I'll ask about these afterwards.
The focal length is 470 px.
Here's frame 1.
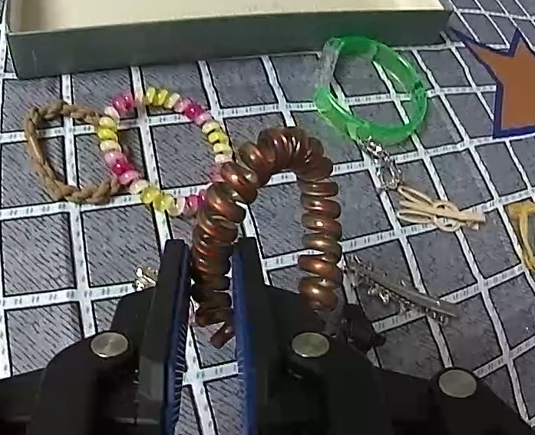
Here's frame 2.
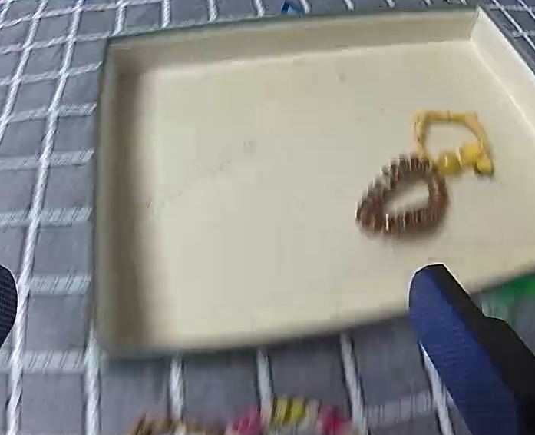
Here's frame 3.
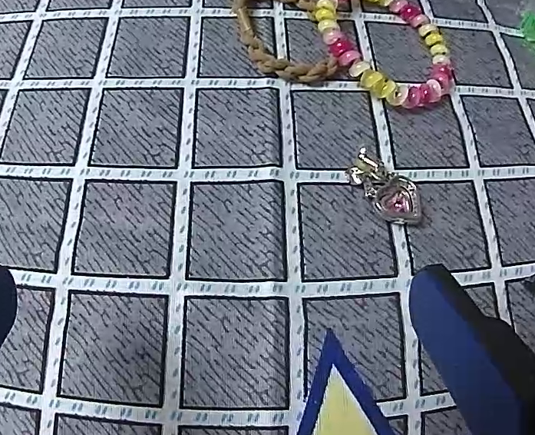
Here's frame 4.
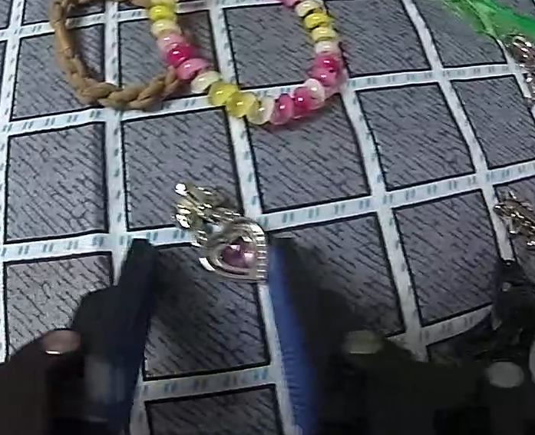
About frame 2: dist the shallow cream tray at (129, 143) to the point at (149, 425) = 165 millimetres
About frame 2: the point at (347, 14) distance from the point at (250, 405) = 262 millimetres
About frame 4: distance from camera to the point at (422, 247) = 141 millimetres
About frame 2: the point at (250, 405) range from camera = 203 millimetres
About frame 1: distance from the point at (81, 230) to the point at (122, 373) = 144 millimetres
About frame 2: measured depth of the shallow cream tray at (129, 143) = 276 millimetres
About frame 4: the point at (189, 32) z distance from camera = 158 millimetres
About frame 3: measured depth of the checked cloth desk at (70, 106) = 179 millimetres
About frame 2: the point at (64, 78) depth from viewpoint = 313 millimetres
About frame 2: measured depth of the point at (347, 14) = 314 millimetres
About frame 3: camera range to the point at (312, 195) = 174 millimetres
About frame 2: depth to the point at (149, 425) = 190 millimetres
